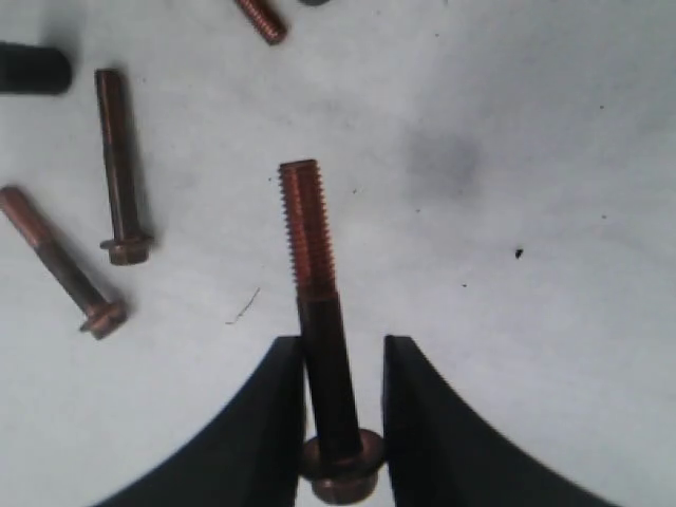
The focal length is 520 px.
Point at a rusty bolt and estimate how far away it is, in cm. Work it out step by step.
Location: (128, 248)
Edges: (120, 72), (127, 264)
Span in pixels = √((127 - 120)² + (264 - 72)²) = 192 px
True span ≈ 7.6 cm
Depth = focal length · true span / span in pixels = 520 · 7.6 / 192 = 20.6 cm
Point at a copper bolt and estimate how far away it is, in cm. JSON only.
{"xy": [264, 18], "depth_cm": 19.0}
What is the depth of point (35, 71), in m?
0.191
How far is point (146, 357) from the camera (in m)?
0.242
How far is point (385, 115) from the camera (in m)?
0.198
